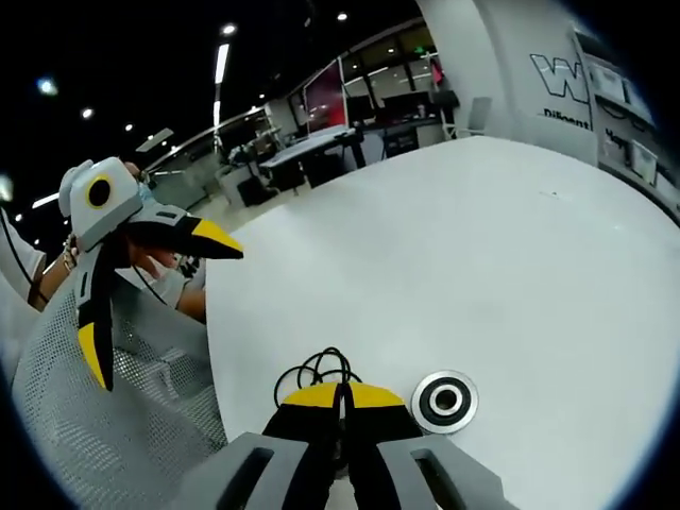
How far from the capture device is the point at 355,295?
8.59 inches

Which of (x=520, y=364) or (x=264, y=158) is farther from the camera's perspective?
(x=264, y=158)

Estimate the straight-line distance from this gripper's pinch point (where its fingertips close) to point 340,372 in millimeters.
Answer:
37

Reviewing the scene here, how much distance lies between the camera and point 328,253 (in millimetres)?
291

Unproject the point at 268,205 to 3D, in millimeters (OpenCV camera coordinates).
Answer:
(-1035, -910, 2914)

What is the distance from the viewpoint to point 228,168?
2.988 meters

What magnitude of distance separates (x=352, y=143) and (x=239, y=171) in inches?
116.41

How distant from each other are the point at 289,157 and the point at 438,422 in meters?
0.585

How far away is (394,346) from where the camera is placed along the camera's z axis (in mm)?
164

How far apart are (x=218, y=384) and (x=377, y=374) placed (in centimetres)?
14.9

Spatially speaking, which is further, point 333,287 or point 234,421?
point 333,287

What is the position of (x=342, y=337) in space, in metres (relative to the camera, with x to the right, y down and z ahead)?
(0.000, 0.056, 0.185)

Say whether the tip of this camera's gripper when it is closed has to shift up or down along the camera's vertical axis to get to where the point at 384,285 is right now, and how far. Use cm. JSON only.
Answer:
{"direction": "up", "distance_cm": 4.8}

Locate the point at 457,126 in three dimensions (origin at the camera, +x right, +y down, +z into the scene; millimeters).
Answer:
(1177, -1480, 1735)

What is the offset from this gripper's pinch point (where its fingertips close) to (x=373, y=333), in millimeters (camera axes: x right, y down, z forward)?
(21, -11, 54)

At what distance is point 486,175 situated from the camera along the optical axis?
380 millimetres

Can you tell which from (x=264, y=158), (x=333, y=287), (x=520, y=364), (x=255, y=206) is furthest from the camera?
(x=255, y=206)

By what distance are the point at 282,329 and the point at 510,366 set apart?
20.2cm

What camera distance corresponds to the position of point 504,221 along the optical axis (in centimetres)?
24.6

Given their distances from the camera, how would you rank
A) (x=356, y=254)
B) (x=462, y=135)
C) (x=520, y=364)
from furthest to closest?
(x=462, y=135), (x=356, y=254), (x=520, y=364)

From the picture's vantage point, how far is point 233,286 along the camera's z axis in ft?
0.961

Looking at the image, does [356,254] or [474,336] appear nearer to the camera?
[474,336]

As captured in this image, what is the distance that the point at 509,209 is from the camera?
26.4 centimetres

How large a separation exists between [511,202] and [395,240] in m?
0.221

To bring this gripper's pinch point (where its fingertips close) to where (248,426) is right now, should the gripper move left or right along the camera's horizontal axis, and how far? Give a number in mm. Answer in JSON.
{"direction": "left", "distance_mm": 78}

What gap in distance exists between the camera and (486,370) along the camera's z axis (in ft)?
0.408

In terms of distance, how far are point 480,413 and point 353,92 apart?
444.1cm
